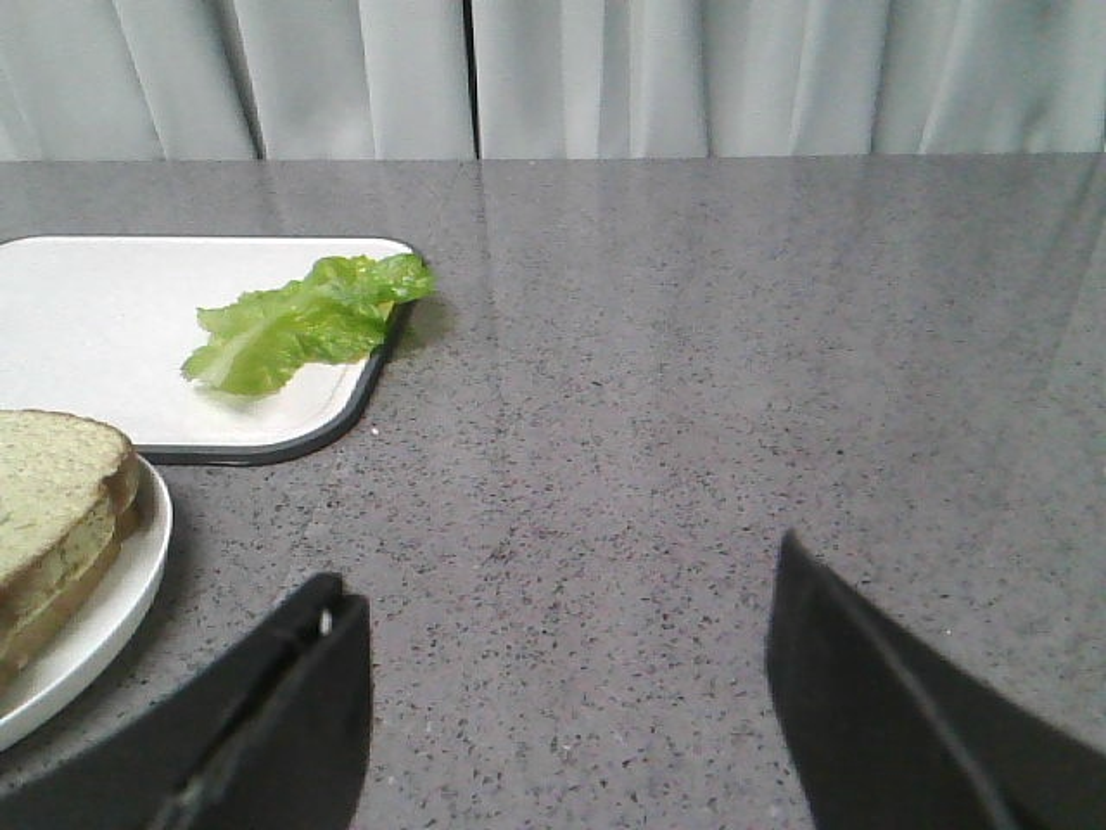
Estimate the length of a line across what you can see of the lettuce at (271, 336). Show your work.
Real size ≈ 14.6 cm
Endpoints: (183, 372), (430, 273)
Size in the image = √((430 - 183)² + (372 - 273)²) = 266 px
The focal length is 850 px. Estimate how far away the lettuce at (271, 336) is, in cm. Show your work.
Depth = focal length × real size / size in the image = 850 × 14.6 / 266 = 46.7 cm
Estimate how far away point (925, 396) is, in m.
0.435
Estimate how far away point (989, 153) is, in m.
0.735
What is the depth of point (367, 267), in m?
0.524
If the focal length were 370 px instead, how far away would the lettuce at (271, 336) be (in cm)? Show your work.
Depth = focal length × real size / size in the image = 370 × 14.6 / 266 = 20.3 cm
